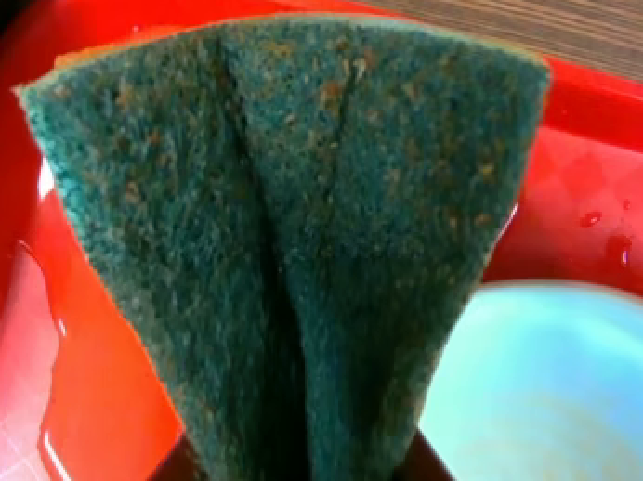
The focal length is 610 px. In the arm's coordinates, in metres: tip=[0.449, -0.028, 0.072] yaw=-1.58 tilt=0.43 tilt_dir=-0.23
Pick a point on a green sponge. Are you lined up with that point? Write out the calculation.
Green sponge: at (287, 151)
Spot straight below the gripper: (302, 420)
Error right in the image ≈ -0.003 m
Error up in the image ≈ 0.041 m
Image right, in the arm's axes = (cos(yaw), sin(yaw)) = (cos(-1.58), sin(-1.58)) = (-0.009, -1.000)
Image up, in the arm's axes = (-sin(yaw), cos(yaw)) = (1.000, -0.009)
Move = error right × image right + error up × image up = -0.003 × (-0.009, -1.000) + 0.041 × (1.000, -0.009) = (0.041, 0.003) m
Target = tip + move = (0.449, -0.028) + (0.041, 0.003) = (0.490, -0.025) m
Distance to move = √(0.041² + 0.003²) = 0.041 m
Lined up (within 0.02 m)? 0.041 ≥ 0.02, so no
